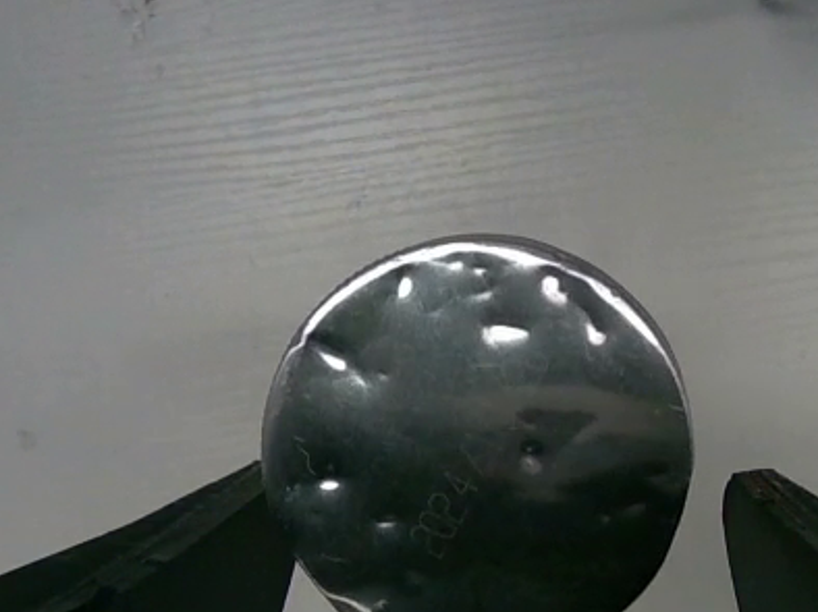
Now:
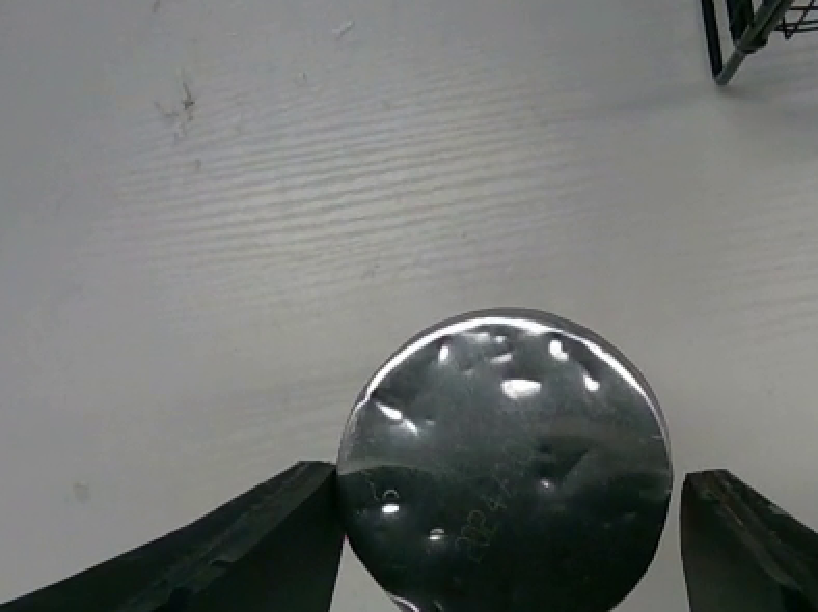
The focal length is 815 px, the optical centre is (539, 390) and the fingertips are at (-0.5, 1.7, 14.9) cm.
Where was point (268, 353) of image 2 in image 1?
[238, 291]
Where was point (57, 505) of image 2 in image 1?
out of view
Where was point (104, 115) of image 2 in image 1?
[51, 8]
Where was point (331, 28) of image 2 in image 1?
out of view
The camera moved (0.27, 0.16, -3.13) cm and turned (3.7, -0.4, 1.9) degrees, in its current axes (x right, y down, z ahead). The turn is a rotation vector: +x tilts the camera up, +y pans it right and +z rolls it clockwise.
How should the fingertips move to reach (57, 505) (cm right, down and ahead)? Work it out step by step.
In image 1: out of view, so can't triangulate
Depth ≈ 28.5 cm
Right of the camera ≈ -17.1 cm
Down from the camera ≈ 4.1 cm
Offset = (right, down, depth) - fingertips = (-17.1, 4.1, 28.5) - (-0.5, 1.7, 14.9) = (-16.6, 2.4, 13.6) cm
Between the fingers? no
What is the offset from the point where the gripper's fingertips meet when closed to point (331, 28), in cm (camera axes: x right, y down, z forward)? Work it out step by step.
In image 1: out of view, so can't triangulate
Depth ≈ 27.9 cm
Right of the camera ≈ -7.2 cm
Down from the camera ≈ -12.6 cm
Offset = (right, down, depth) - fingertips = (-7.2, -12.6, 27.9) - (-0.5, 1.7, 14.9) = (-6.7, -14.3, 13.0) cm
Between the fingers? no
